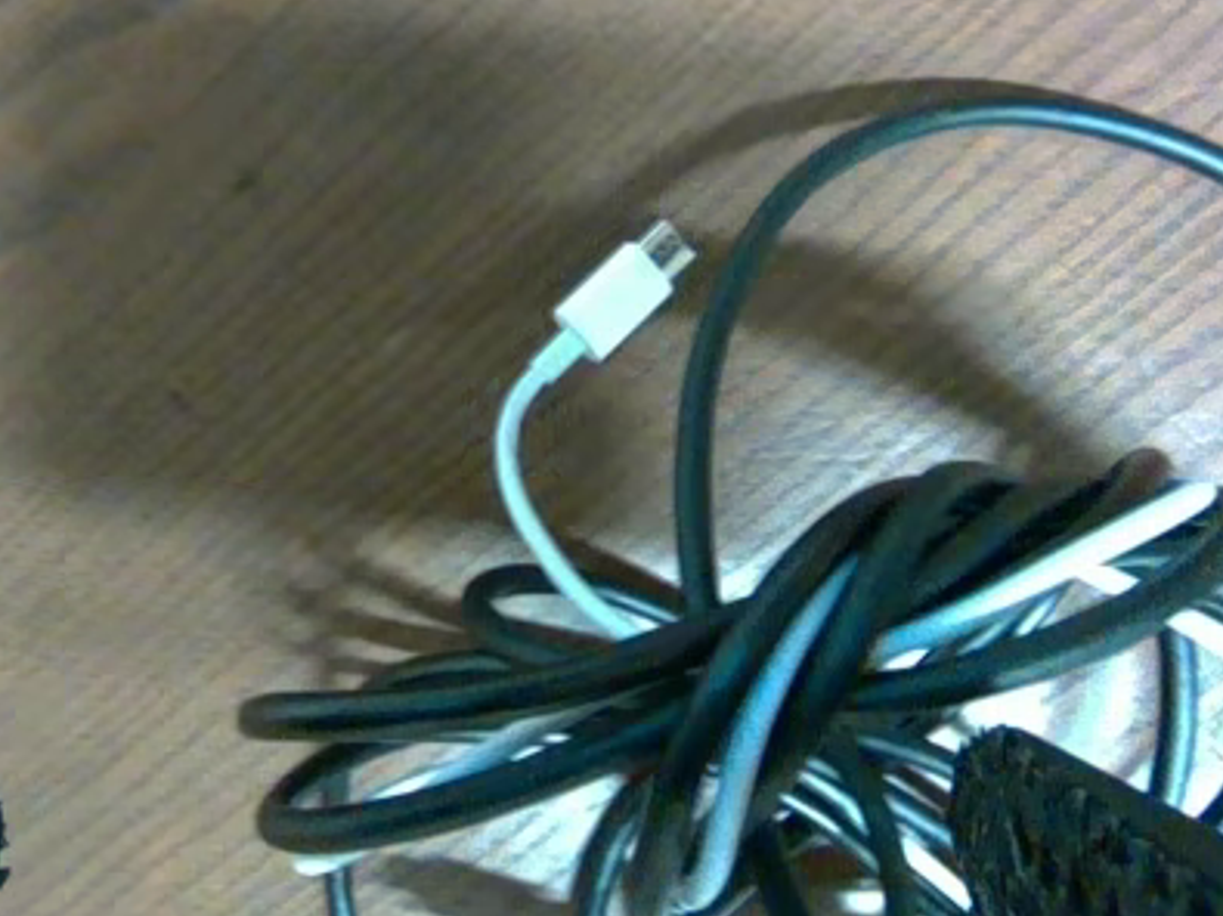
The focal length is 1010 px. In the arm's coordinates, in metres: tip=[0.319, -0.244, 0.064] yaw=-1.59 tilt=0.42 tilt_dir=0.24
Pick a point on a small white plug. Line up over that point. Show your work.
Small white plug: pixel (623, 295)
Where the gripper would land: (467, 772)
Offset right in the picture: about 0.017 m
Offset up in the picture: about 0.053 m
Picture right, in the arm's axes = (cos(yaw), sin(yaw)) = (cos(-1.59), sin(-1.59)) = (-0.019, -1.000)
Picture up, in the arm's axes = (-sin(yaw), cos(yaw)) = (1.000, -0.019)
Move = offset right * picture right + offset up * picture up = 0.017 * (-0.019, -1.000) + 0.053 * (1.000, -0.019) = (0.053, -0.018) m
Goal = tip + move = (0.319, -0.244) + (0.053, -0.018) = (0.372, -0.262) m
Length of the move = sqrt(0.053^2 + (-0.018)^2) = 0.056 m
Lined up already (within 0.02 m)? 0.056 >= 0.02, so no
